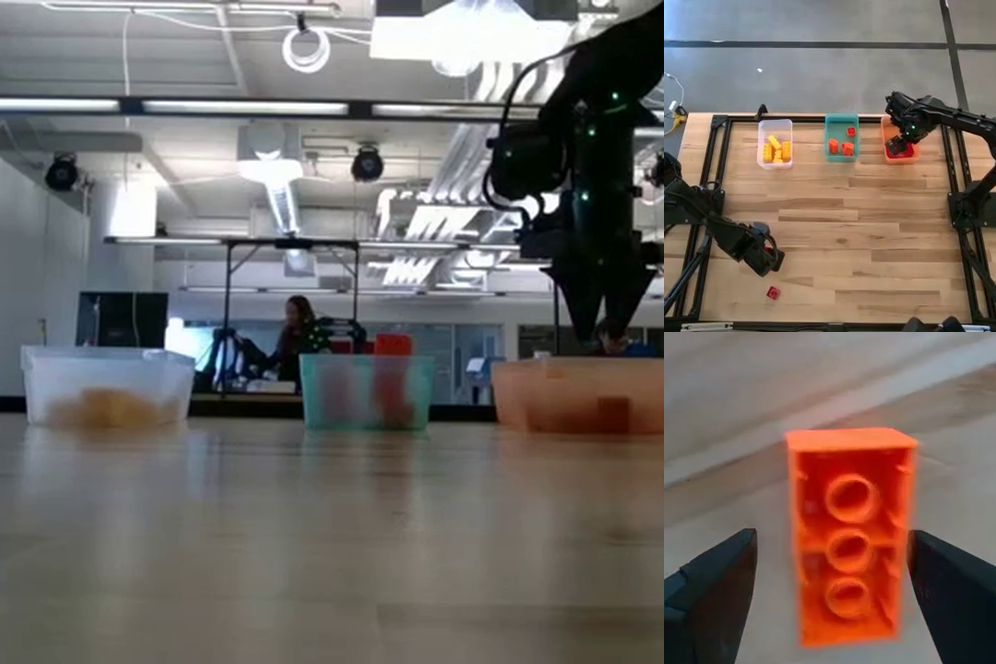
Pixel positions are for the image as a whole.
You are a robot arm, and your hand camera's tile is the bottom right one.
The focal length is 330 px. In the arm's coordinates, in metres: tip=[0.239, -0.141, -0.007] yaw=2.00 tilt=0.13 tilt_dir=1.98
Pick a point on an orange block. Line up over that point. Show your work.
Orange block: at (850, 545)
Going straight down, the gripper lands at: (837, 546)
Error right in the image ≈ 0.001 m
Error up in the image ≈ 0.006 m
Image right, in the arm's axes = (cos(yaw), sin(yaw)) = (cos(2.00), sin(2.00)) = (-0.416, 0.909)
Image up, in the arm's axes = (-sin(yaw), cos(yaw)) = (-0.909, -0.416)
Move = error right × image right + error up × image up = 0.001 × (-0.416, 0.909) + 0.006 × (-0.909, -0.416) = (-0.006, -0.002) m
Target = tip + move = (0.239, -0.141) + (-0.006, -0.002) = (0.233, -0.143) m
Length of the move = √((-0.006)² + (-0.002)²) = 0.006 m
Already lined up (within 0.02 m)? 0.006 < 0.02, so yes
